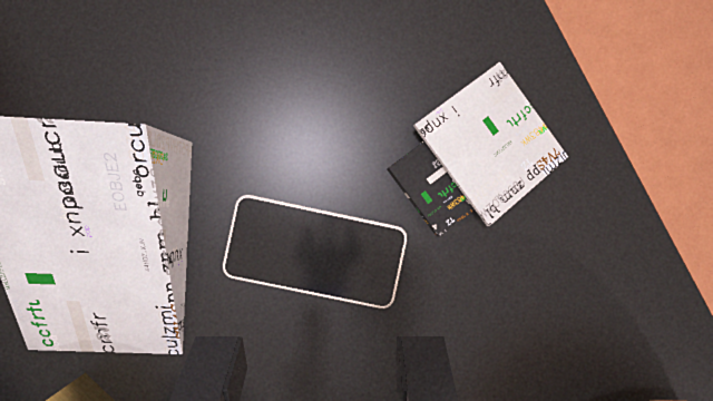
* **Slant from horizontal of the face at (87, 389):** 90 deg
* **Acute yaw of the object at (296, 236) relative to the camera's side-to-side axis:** 12 deg
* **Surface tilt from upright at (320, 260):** 90 deg
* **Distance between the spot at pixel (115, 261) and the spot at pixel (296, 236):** 5 inches
